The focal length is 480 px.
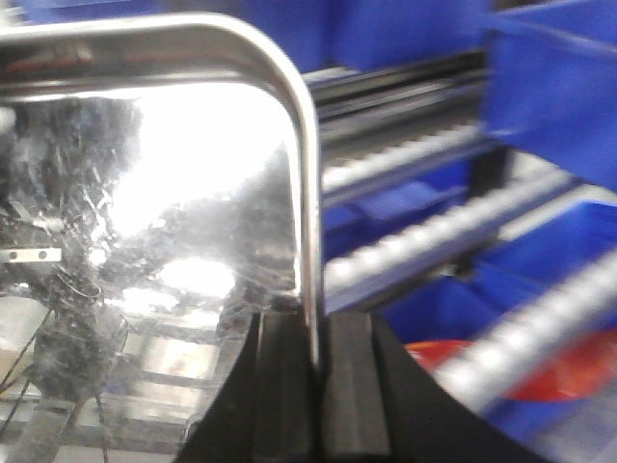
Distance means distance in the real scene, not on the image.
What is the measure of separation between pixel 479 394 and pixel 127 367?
1.062ft

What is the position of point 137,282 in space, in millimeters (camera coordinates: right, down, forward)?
(-53, 20, 149)

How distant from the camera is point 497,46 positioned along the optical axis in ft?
2.03

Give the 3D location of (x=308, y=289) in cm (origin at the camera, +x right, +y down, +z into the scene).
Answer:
(0.0, 1.9, 12.5)

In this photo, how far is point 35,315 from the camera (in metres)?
0.16

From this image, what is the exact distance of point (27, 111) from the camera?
0.548 feet

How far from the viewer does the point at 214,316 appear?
0.493ft

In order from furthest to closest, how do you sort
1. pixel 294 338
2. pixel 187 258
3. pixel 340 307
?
pixel 340 307
pixel 187 258
pixel 294 338

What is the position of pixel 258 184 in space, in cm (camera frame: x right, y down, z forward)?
(-1.5, -1.0, 14.8)

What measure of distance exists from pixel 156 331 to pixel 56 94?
3.40 inches

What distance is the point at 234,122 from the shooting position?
0.489 ft

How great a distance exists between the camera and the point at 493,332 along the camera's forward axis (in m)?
0.42

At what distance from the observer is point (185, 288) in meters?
0.15

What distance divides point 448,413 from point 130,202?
0.368 ft

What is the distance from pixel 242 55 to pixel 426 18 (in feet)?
2.41

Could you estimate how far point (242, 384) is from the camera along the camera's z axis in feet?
0.30

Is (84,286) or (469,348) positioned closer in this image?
(84,286)

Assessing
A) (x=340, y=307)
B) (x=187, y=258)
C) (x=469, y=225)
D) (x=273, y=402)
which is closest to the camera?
(x=273, y=402)

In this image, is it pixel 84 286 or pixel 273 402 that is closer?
pixel 273 402

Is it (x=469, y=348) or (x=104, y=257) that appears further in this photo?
(x=469, y=348)

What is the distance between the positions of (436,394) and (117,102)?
0.13 metres

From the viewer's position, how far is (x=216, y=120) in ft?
0.49

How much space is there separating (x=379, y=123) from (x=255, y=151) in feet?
1.90
